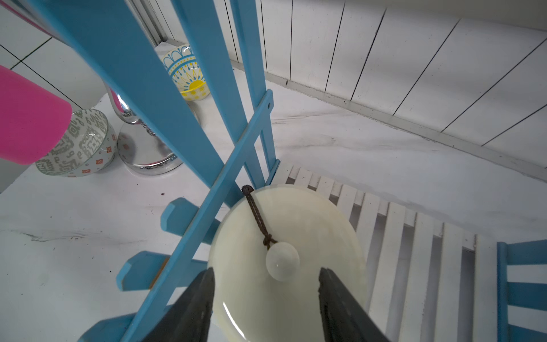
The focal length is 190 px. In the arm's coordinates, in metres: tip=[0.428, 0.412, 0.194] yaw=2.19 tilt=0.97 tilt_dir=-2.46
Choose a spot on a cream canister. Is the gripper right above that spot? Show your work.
Cream canister: at (296, 219)
Spot straight below the gripper: (271, 281)
Offset right in the image ≈ 0.018 m
Offset up in the image ≈ 0.036 m
Image right, in the arm's axes = (cos(yaw), sin(yaw)) = (cos(2.19), sin(2.19)) = (-0.580, 0.814)
Image up, in the arm's axes = (-sin(yaw), cos(yaw)) = (-0.814, -0.580)
Move = offset right * image right + offset up * image up = 0.018 * (-0.580, 0.814) + 0.036 * (-0.814, -0.580) = (-0.040, -0.006) m
Target = tip + move = (0.428, 0.412) + (-0.040, -0.006) = (0.388, 0.406) m
Length of the move = sqrt((-0.040)^2 + (-0.006)^2) = 0.040 m
Lined up (within 0.02 m)? 0.040 >= 0.02, so no
